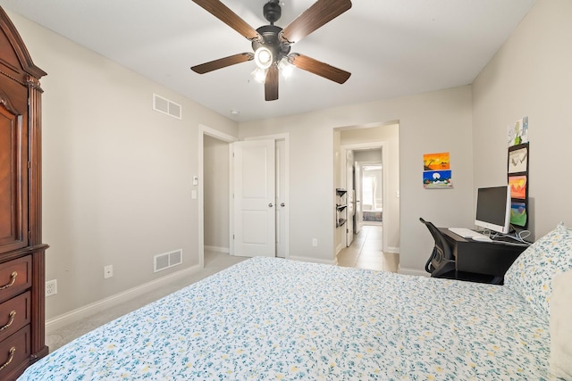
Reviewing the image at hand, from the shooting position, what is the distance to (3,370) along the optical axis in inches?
49.4

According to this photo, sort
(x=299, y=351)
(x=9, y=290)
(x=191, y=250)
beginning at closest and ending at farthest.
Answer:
(x=299, y=351) → (x=9, y=290) → (x=191, y=250)

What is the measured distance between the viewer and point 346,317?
97cm

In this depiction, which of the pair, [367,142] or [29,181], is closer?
[29,181]

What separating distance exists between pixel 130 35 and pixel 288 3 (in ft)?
4.44

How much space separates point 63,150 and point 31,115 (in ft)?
2.06

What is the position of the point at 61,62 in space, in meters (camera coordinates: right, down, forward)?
(-1.88, -1.08, 1.96)

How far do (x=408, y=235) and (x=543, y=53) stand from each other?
2210mm

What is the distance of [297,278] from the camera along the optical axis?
138 cm

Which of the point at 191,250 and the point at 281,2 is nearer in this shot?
the point at 281,2

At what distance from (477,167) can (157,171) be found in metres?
3.76

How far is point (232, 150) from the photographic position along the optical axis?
4.22 metres

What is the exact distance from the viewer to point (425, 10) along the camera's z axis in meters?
1.67

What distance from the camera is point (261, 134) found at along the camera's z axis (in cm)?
413

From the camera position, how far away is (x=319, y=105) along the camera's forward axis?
3504 mm

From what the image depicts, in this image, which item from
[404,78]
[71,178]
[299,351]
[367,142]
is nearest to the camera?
[299,351]

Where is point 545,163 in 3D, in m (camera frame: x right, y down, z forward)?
(1.75, -0.18, 1.57)

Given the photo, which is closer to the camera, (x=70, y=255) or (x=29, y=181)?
(x=29, y=181)

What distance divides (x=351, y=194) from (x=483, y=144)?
3.04m

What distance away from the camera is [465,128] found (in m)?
2.89

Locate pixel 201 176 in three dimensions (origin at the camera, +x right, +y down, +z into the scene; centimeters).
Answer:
(-123, -21, 341)

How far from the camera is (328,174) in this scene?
3.62 meters

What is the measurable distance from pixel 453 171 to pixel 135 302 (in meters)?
3.97
